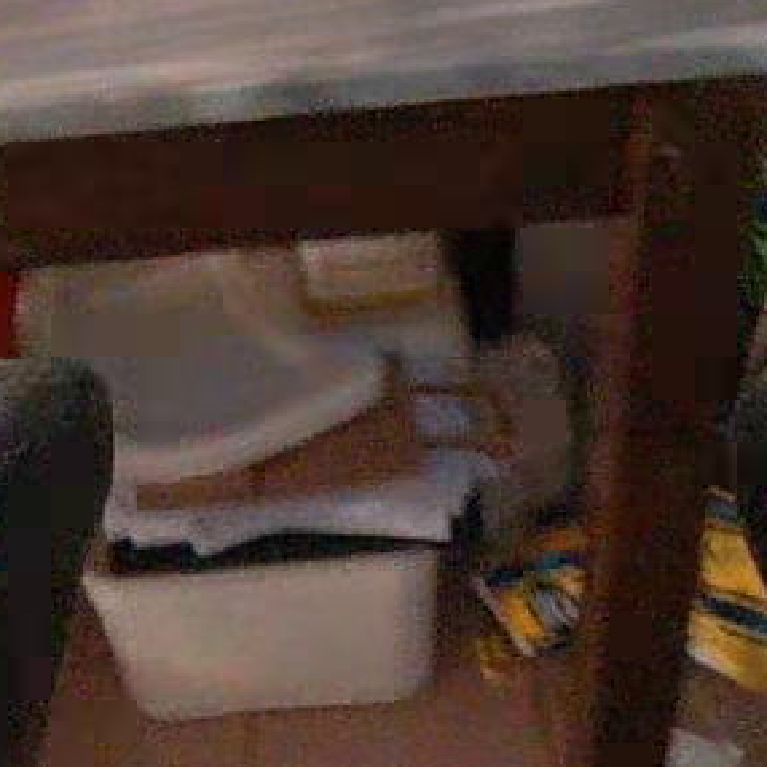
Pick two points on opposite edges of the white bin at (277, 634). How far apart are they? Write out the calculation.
Real size: about 27.9 cm
Endpoints: (110, 640), (432, 629)
Size in pixels = sqrt((432 - 110)^2 + (640 - 629)^2) = 322 px
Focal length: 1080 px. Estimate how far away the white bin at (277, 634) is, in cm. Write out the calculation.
Depth = focal length * real size / size in pixels = 1080 * 27.9 / 322 = 93.6 cm
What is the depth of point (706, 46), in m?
0.447
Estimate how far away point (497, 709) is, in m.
0.980
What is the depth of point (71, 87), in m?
0.468
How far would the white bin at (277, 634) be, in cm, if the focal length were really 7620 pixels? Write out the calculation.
Depth = focal length * real size / size in pixels = 7620 * 27.9 / 322 = 660.2 cm
